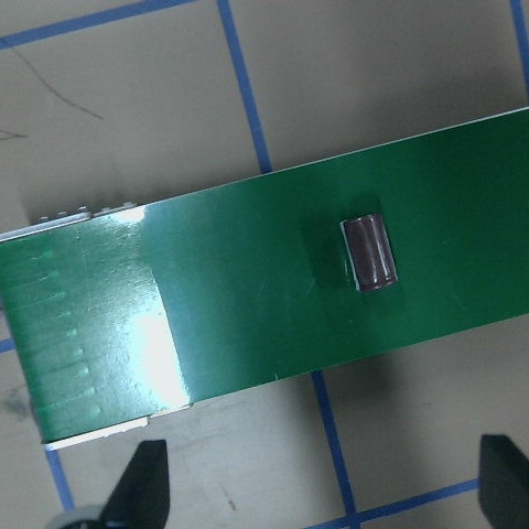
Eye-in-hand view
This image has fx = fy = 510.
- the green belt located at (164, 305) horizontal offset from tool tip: 3.8 inches to the left
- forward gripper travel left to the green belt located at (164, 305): 8.5 inches
